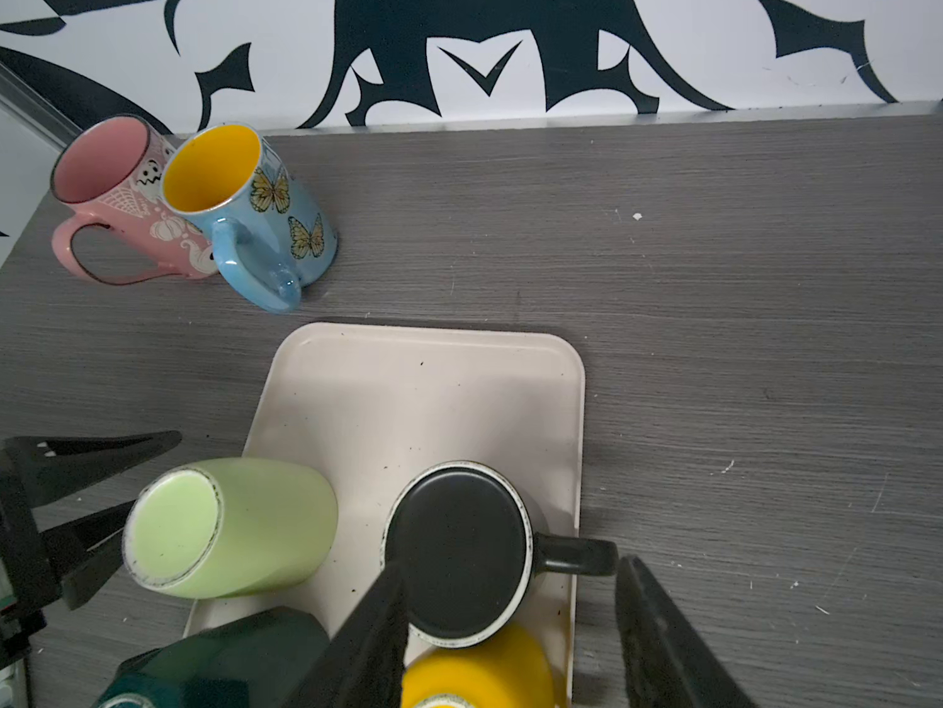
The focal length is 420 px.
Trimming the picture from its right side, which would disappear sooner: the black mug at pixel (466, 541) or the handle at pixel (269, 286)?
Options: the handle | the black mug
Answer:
the black mug
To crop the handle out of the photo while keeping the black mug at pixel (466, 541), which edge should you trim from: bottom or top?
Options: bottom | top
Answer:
top
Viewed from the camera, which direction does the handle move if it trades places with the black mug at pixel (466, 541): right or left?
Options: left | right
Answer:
right
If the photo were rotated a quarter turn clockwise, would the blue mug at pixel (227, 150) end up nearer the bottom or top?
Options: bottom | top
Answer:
top
